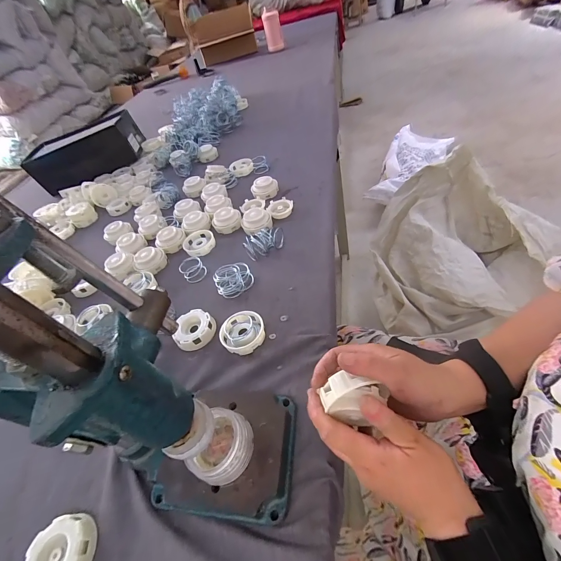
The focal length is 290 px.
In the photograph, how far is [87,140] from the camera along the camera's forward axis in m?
0.905

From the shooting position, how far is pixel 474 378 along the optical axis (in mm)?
254

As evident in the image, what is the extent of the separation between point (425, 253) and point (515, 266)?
0.778ft

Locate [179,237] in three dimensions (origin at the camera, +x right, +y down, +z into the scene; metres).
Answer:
(-0.223, -0.097, 0.635)

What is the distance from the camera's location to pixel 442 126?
2163 millimetres

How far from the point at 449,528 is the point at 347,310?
46.37 inches

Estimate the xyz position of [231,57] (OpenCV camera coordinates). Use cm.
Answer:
(-35.2, -158.4, 198.2)

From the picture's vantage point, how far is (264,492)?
28.7cm

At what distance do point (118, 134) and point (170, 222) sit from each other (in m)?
0.463

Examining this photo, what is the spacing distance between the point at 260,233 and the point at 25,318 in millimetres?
429

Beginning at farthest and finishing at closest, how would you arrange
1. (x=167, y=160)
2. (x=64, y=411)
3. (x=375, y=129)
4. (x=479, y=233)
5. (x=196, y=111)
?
(x=375, y=129) → (x=196, y=111) → (x=167, y=160) → (x=479, y=233) → (x=64, y=411)

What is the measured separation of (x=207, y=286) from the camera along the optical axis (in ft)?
1.768

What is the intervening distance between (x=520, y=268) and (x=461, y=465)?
646mm

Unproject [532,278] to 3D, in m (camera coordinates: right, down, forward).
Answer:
(0.678, -0.007, 0.754)

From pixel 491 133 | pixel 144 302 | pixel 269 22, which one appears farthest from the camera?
pixel 491 133

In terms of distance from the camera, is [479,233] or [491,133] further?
[491,133]

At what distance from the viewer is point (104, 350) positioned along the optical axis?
0.168 meters

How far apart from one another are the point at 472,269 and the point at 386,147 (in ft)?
6.019

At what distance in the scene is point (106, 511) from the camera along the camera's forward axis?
332mm

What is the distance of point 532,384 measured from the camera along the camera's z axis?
9.05 inches

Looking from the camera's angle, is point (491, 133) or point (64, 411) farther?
point (491, 133)

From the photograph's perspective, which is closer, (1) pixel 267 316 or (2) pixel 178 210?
(1) pixel 267 316

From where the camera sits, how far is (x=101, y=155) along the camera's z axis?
100.6 centimetres
